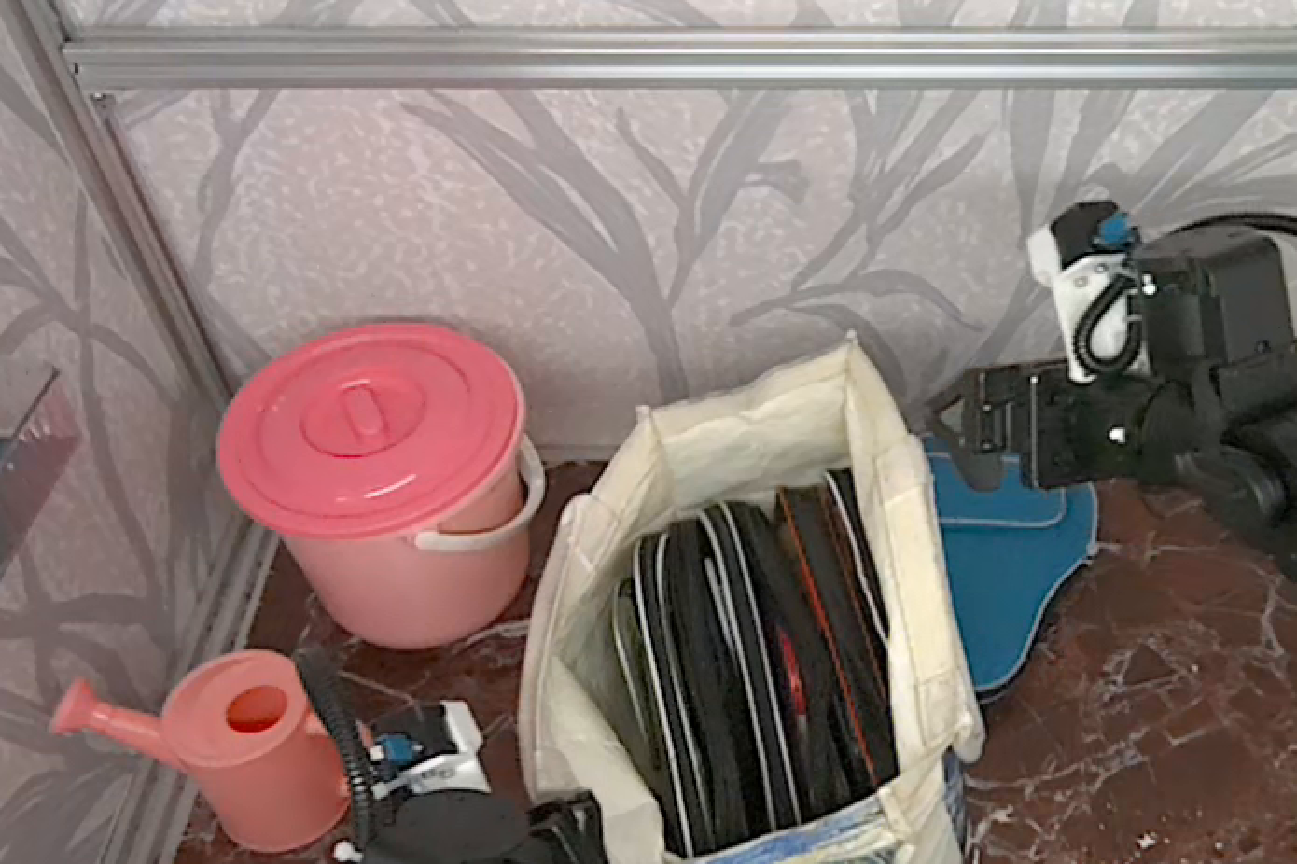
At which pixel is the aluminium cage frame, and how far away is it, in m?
(228, 489), 0.964 m
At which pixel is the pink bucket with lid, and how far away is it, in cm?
(400, 469), 97.4 cm
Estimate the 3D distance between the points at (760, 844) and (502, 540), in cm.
38.1
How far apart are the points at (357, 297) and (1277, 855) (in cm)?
85.0
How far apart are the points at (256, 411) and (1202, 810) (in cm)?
75.0
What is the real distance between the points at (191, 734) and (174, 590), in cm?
29.7
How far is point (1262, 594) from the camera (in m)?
1.133
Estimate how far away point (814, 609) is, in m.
0.920
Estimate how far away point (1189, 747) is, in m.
1.045
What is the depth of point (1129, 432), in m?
0.695
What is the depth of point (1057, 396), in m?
0.725
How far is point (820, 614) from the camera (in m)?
0.909
